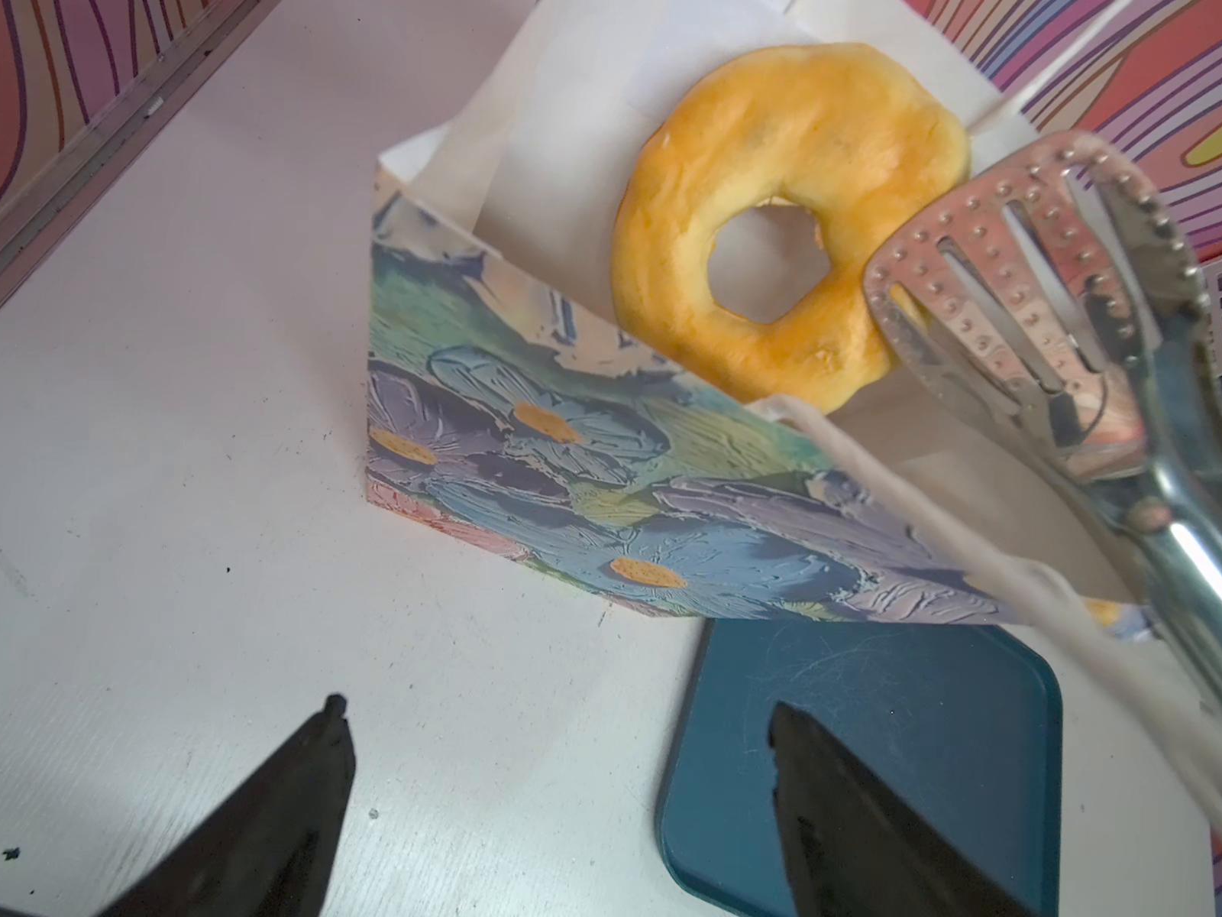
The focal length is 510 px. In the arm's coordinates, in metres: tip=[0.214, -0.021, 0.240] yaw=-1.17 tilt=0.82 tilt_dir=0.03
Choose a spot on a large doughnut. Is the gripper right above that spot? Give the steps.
Large doughnut: at (809, 125)
Where the gripper would land: (412, 651)
Error right in the picture: about 0.065 m
Error up in the picture: about 0.139 m
Picture right, in the arm's axes = (cos(yaw), sin(yaw)) = (cos(-1.17), sin(-1.17)) = (0.390, -0.921)
Picture up, in the arm's axes = (-sin(yaw), cos(yaw)) = (0.921, 0.390)
Move = error right * picture right + error up * picture up = 0.065 * (0.390, -0.921) + 0.139 * (0.921, 0.390) = (0.153, -0.006) m
Goal = tip + move = (0.214, -0.021) + (0.153, -0.006) = (0.367, -0.027) m
Length of the move = sqrt(0.153^2 + (-0.006)^2) = 0.153 m
Lined up (within 0.02 m)? 0.153 >= 0.02, so no
